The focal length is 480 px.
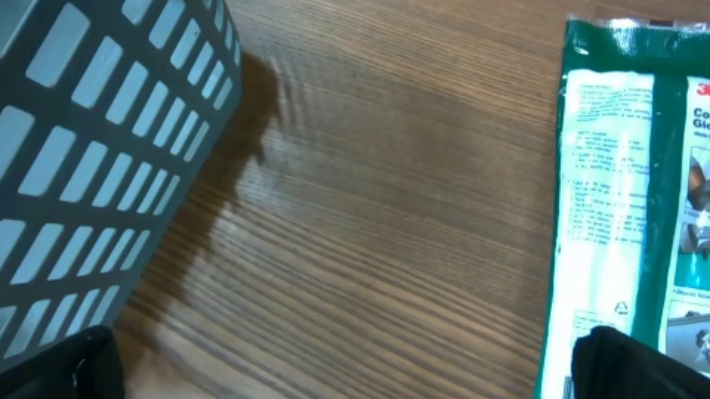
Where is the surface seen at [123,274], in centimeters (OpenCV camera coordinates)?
(-13.5, 4.4, 28.1)

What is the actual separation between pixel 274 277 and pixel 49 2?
0.22 meters

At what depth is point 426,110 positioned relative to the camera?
1.091ft

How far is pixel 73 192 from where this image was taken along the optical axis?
189 millimetres

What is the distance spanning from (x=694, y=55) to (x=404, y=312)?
254 millimetres

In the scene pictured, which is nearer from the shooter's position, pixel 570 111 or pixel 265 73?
pixel 570 111

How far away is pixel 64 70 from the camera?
0.15 metres

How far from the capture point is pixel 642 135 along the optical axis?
0.30 metres

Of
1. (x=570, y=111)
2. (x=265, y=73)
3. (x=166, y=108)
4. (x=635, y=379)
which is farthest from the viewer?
(x=265, y=73)

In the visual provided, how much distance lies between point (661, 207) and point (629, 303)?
62 mm

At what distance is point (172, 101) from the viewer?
0.23m

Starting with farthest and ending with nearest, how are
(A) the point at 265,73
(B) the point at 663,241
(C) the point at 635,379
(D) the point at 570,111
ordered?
(A) the point at 265,73
(D) the point at 570,111
(B) the point at 663,241
(C) the point at 635,379

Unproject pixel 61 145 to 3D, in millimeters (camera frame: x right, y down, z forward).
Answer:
(-105, -19, 169)

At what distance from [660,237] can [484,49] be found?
16.6 centimetres

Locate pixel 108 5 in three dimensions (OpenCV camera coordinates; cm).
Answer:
(-8.4, -6.6, 15.9)

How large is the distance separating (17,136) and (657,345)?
1.090 ft

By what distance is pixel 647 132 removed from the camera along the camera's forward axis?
0.978 ft

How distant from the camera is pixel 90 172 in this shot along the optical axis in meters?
0.19

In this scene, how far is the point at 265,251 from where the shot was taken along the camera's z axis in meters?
0.33

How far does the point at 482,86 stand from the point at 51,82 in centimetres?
26.3

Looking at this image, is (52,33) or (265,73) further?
(265,73)

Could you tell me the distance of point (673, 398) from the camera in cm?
7.1

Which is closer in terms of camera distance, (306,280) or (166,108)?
(166,108)
